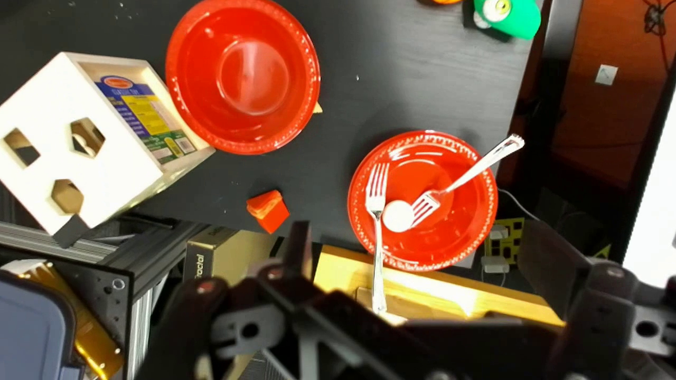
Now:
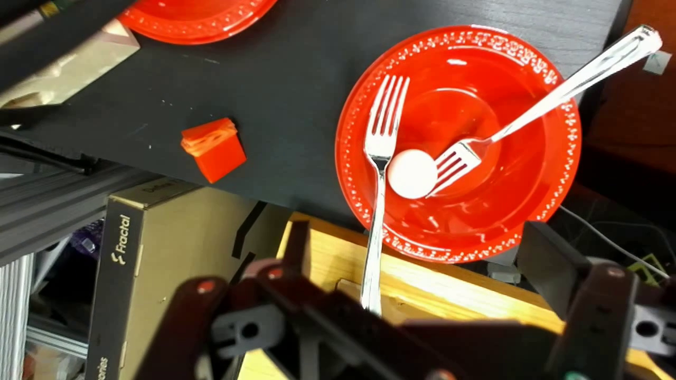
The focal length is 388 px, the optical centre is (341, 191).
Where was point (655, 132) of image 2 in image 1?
[610, 134]
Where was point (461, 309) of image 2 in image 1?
[439, 299]
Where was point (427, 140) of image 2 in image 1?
[405, 193]
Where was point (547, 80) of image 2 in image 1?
[471, 158]
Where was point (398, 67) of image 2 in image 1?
[381, 158]
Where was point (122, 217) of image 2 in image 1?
[198, 256]
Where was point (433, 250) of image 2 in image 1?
[415, 263]
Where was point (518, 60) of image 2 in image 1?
[453, 149]
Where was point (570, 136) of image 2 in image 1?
[489, 189]
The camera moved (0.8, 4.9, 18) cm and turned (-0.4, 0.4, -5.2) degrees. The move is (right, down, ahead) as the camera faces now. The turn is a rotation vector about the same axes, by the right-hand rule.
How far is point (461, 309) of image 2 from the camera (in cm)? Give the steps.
Match in image 1: (439, 299)
Lens distortion: small
Without the rotation = (439, 299) rotated by (0.4, -0.4, 5.2) degrees = (426, 304)
Shift in x = 426 - 461 = -35 px
Pixels from centre = 426 - 341 = 85 px
Depth = (focal length * move right - pixels from centre * move ahead) / shift = (388 * 0.8 - 85 * 18) / (-35) = (310.4 - 1530) / (-35) = -1219.6 / (-35) = 34.8 cm
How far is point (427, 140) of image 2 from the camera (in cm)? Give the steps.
Match in image 1: (405, 193)
Lens distortion: small
Without the rotation = (405, 193) rotated by (0.4, -0.4, 5.2) degrees = (402, 196)
Shift in y = 196 - 140 = 56 px
Pixels from centre = 196 - 191 = 5 px
Depth = (focal length * move down - pixels from centre * move ahead) / shift = (388 * 4.9 - 5 * 18) / 56 = (1901.2 - 90) / 56 = 1811.2 / 56 = 32.3 cm
